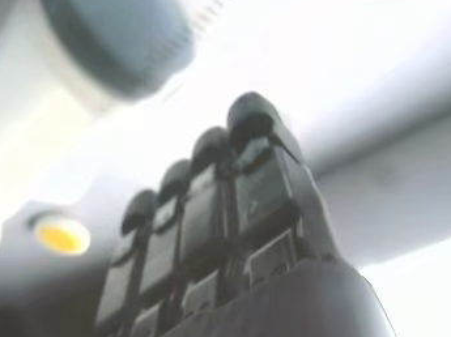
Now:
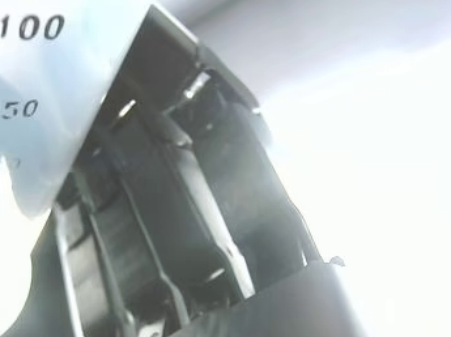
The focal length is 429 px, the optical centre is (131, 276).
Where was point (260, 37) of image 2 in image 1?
[337, 212]
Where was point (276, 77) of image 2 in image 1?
[357, 245]
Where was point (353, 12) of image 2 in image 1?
[423, 193]
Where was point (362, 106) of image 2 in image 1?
[445, 272]
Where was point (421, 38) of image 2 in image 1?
out of view
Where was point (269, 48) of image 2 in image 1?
[347, 221]
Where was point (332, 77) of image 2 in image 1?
[411, 246]
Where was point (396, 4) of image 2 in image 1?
out of view
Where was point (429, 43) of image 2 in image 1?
out of view
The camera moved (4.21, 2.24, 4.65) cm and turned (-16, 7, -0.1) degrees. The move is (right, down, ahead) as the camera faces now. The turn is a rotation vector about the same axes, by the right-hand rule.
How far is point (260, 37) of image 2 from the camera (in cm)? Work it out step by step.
Same point in image 1: (337, 212)
Lens distortion: small
Corrected for the turn = (337, 212) rotated by (16, -7, 0.1) degrees = (290, 88)
Parallax in y = 88 - 37 = 51 px
Pixels from centre = 88 - 276 = -188 px
Depth = (focal length × move down - pixels from centre × move ahead) / parallax = (429 × 2.24 - (-188) × 4.65) / 51 = (960.96 - (-874.2)) / 51 = 1835.16 / 51 = 36.0 cm
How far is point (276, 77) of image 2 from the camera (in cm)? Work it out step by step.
Same point in image 1: (357, 245)
Lens distortion: small
Corrected for the turn = (357, 245) rotated by (16, -7, 0.1) degrees = (305, 124)
Parallax in y = 124 - 77 = 47 px
Pixels from centre = 124 - 276 = -152 px
Depth = (focal length × move down - pixels from centre × move ahead) / parallax = (429 × 2.24 - (-152) × 4.65) / 47 = (960.96 - (-706.8)) / 47 = 1667.76 / 47 = 35.5 cm
